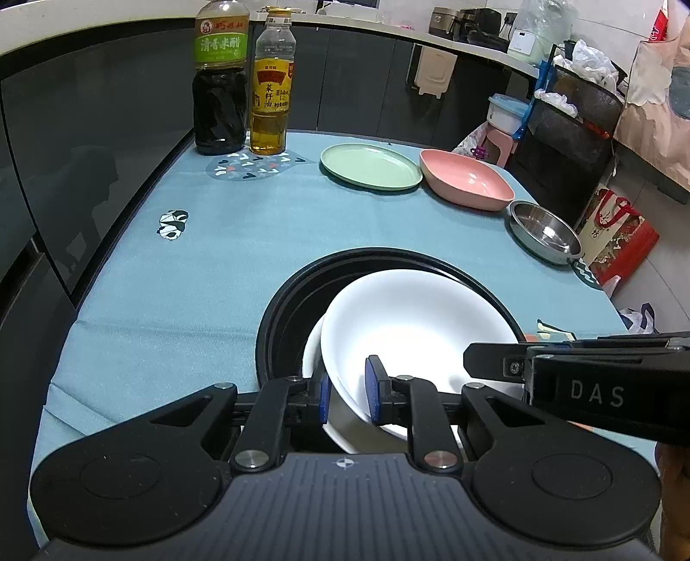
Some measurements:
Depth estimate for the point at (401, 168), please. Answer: Around 17.7 inches
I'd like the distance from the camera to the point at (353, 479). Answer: Around 2.1 inches
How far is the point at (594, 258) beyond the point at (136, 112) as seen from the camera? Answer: Around 18.2 inches
